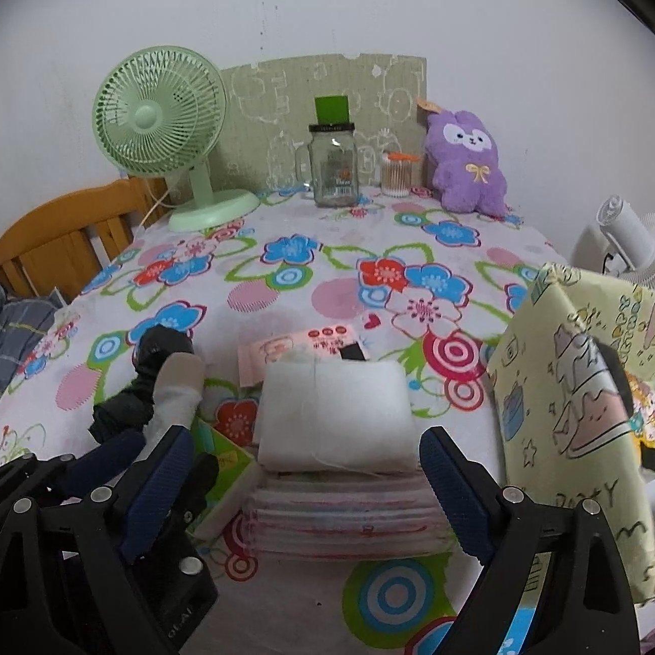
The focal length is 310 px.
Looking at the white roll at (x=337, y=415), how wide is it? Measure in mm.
About 87 millimeters.
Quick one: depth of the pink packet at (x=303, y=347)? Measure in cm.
About 22.5 centimeters.
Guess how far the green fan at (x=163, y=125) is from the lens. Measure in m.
About 0.307 meters.
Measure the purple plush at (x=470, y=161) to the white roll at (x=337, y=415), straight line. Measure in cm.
About 46.4 centimeters.
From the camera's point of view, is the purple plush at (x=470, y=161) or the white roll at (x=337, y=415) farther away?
The purple plush.
